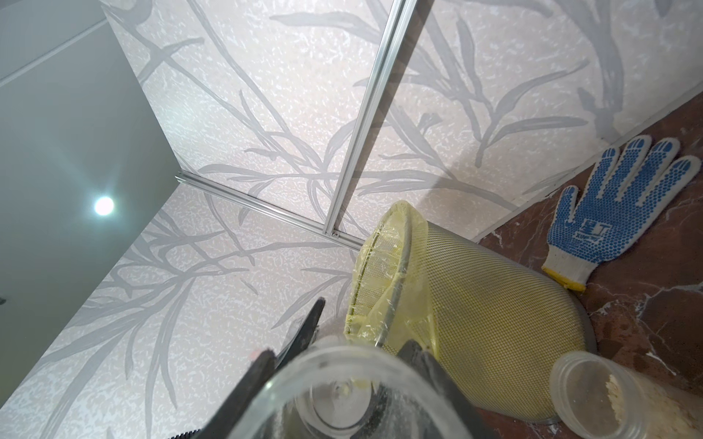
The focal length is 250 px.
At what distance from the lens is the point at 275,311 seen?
754 millimetres

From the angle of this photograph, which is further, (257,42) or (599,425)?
(257,42)

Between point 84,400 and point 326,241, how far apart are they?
27.84 inches

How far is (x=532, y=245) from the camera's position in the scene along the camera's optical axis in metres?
0.474

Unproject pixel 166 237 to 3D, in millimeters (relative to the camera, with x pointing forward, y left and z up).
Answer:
(779, 557, -47)

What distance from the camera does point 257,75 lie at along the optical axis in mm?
507

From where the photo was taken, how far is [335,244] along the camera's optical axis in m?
0.895

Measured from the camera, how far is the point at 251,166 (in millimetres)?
745

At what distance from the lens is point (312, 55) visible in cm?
44.5

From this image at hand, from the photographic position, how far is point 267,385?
3.06 inches

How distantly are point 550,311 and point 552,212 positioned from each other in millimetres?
212

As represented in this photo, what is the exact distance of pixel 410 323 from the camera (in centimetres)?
27.2

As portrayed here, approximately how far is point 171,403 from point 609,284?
898 mm

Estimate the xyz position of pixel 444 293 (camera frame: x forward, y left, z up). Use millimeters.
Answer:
(299, -122, -81)

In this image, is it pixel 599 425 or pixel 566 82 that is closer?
pixel 599 425

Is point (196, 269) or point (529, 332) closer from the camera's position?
point (529, 332)

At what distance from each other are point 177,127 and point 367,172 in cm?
55.6

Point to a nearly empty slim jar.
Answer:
[342,402]
